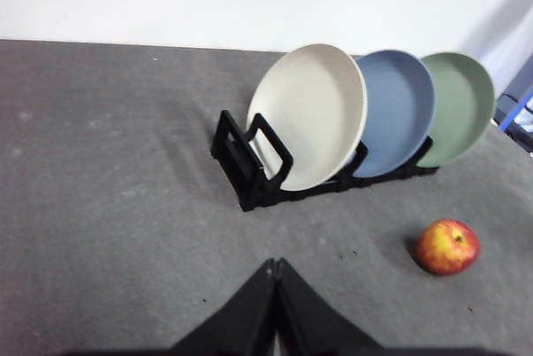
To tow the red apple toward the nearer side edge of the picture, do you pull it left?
no

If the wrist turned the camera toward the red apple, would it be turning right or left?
right

